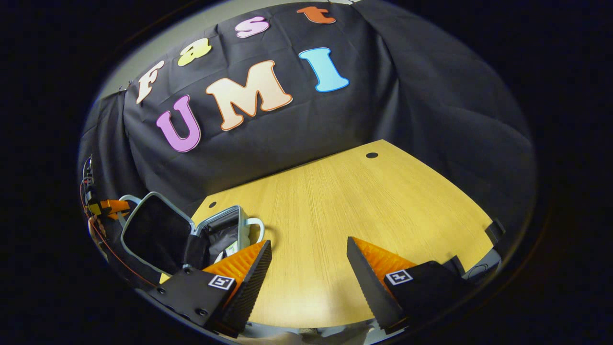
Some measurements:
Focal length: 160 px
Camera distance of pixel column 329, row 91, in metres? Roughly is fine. 0.62 m
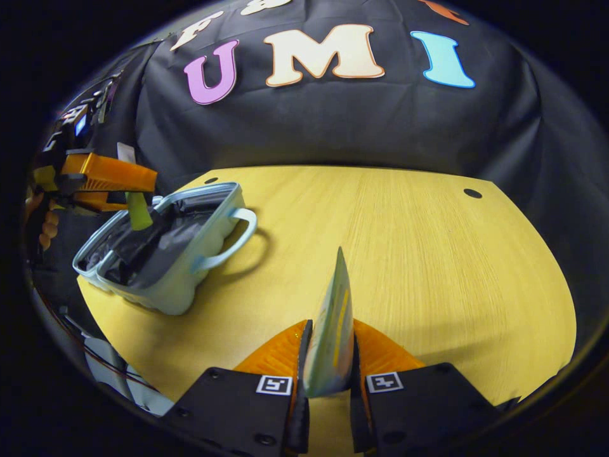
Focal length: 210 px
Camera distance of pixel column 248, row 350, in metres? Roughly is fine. 0.19 m
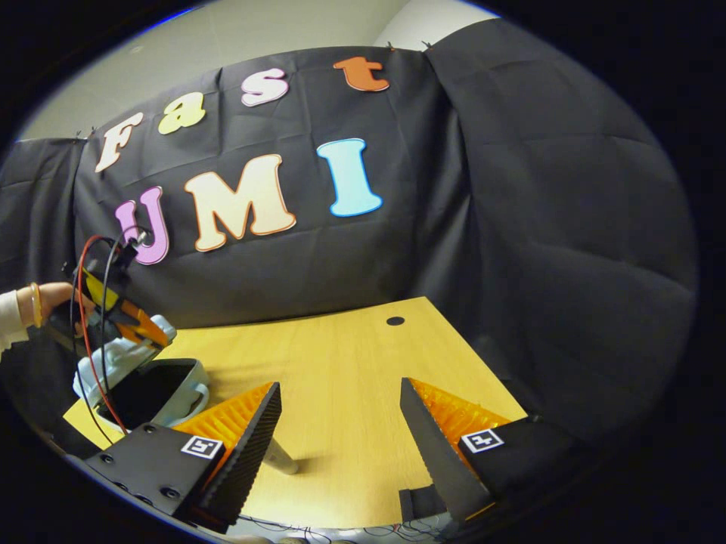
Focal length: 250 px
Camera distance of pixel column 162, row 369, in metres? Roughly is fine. 0.41 m
